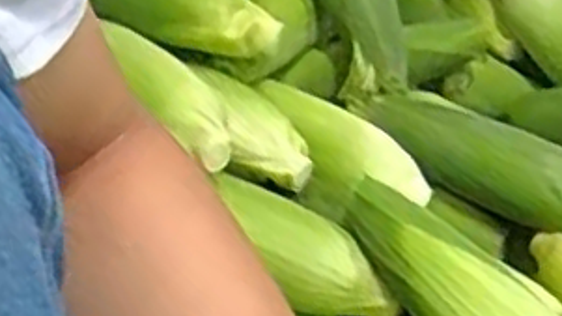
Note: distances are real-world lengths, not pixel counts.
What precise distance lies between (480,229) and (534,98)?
225 millimetres

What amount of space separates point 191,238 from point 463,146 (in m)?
0.480

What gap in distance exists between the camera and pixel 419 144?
81.4 centimetres

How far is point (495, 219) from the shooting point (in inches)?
31.27

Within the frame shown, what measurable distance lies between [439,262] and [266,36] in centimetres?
22.4

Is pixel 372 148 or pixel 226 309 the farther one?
pixel 372 148

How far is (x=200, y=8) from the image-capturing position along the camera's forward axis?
0.781 metres

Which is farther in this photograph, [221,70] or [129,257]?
[221,70]

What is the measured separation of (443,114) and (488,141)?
0.142 feet

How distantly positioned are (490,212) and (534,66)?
263 millimetres

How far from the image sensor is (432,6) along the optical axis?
101.6 centimetres

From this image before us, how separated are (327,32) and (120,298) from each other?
58.7cm

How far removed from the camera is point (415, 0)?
102.5 centimetres

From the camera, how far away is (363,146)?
0.805 meters

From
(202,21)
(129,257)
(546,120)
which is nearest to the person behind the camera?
(129,257)

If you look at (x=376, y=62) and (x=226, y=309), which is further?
(x=376, y=62)

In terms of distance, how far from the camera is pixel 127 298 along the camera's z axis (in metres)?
0.332

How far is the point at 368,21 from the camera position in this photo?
0.842 metres

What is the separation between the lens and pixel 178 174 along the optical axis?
37.8cm

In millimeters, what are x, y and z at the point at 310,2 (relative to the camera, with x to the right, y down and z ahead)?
(26, -134, 889)

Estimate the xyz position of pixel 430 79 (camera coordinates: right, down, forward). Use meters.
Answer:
(0.136, -0.072, 0.941)

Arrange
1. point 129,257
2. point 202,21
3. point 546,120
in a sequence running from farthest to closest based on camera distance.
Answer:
1. point 546,120
2. point 202,21
3. point 129,257

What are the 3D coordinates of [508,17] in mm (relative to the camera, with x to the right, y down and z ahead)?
(225, -138, 1015)
